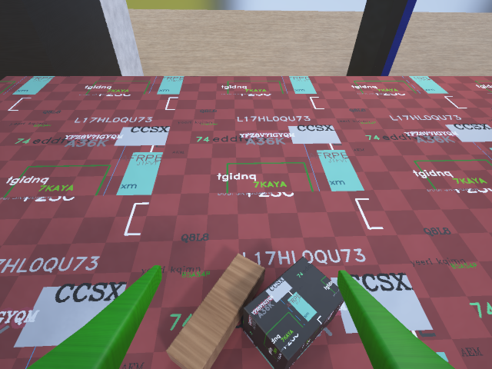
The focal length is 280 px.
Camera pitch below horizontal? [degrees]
44°
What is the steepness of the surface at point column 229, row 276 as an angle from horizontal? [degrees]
0°
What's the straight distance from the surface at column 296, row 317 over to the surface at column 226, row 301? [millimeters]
61 mm
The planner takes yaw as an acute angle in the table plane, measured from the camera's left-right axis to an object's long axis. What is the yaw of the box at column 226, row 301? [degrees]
58°
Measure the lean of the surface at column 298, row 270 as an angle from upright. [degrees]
90°
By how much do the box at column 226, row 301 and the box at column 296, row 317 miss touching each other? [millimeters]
7 mm
